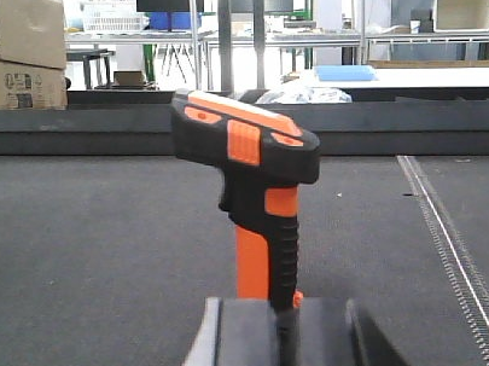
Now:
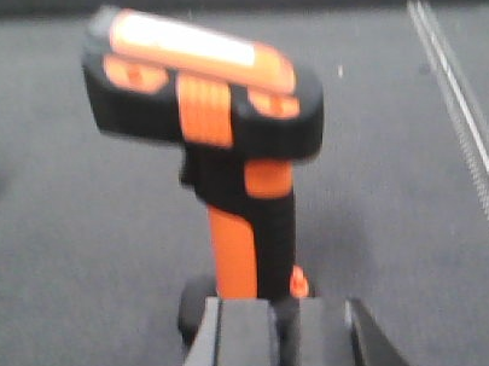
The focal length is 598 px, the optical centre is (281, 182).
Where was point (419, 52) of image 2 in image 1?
[405, 185]
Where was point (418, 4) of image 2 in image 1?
[405, 157]
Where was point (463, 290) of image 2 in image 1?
[429, 326]
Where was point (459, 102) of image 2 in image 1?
[435, 216]
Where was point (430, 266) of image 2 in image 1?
[404, 311]
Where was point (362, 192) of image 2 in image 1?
[354, 267]
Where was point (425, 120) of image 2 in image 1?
[407, 226]
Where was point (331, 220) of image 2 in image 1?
[327, 283]
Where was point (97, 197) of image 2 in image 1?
[140, 265]
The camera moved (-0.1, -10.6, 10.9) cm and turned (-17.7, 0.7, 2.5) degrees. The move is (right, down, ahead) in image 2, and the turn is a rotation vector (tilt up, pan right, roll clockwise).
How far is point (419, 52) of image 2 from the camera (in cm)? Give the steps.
Match in image 1: (405, 185)
Lens distortion: small
Corrected for the turn = (405, 185) rotated by (17.7, -0.7, -2.5) degrees = (399, -11)
Parallax in y = -11 - 52 = -63 px
Pixels from centre = -11 - 182 = -193 px
Depth = (focal length * move down - pixels from centre * move ahead) / parallax = (598 * (-10.6) - (-193) * 10.9) / (-63) = (-6338.8 - (-2103.7)) / (-63) = -4235.1 / (-63) = 67.2 cm
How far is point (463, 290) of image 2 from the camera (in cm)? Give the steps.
Match in image 1: (429, 326)
Lens distortion: small
Corrected for the turn = (429, 326) rotated by (17.7, -0.7, -2.5) degrees = (420, 132)
Parallax in y = 132 - 290 = -158 px
Pixels from centre = 132 - 182 = -50 px
Depth = (focal length * move down - pixels from centre * move ahead) / parallax = (598 * (-10.6) - (-50) * 10.9) / (-158) = (-6338.8 - (-545)) / (-158) = -5793.8 / (-158) = 36.7 cm
